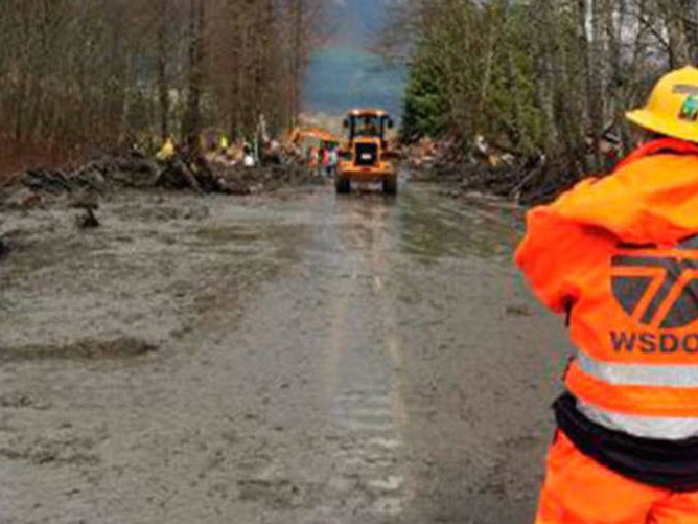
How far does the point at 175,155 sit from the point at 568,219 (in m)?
31.0

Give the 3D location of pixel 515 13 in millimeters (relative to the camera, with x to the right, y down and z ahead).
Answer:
(6136, -9156, 40555)

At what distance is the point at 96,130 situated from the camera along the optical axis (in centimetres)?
4031

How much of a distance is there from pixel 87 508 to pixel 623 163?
3.21m

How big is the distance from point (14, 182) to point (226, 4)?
26860 mm

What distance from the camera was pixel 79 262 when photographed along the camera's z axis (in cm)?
1405

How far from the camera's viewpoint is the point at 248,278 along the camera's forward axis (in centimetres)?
1282

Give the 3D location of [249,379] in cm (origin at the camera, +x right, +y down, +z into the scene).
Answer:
(-71, 83, 788)

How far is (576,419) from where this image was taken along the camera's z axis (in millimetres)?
3121

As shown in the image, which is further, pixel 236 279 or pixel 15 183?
pixel 15 183

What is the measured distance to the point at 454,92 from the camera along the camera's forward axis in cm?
5320

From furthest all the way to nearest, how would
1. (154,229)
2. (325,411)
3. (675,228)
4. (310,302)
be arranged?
1. (154,229)
2. (310,302)
3. (325,411)
4. (675,228)

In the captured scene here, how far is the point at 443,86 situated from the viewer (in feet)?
200

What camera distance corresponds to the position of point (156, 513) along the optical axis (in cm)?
517

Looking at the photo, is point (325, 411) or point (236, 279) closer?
point (325, 411)

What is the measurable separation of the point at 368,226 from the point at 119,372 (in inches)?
496

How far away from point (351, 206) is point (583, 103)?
10681mm

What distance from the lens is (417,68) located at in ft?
228

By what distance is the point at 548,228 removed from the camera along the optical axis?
3.09 m

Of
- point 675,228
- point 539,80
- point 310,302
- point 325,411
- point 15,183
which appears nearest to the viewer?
point 675,228

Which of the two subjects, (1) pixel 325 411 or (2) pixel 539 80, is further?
(2) pixel 539 80

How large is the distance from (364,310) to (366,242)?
21.8 feet

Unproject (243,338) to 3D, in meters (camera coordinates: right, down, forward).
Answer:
(-0.88, 0.64, 9.31)
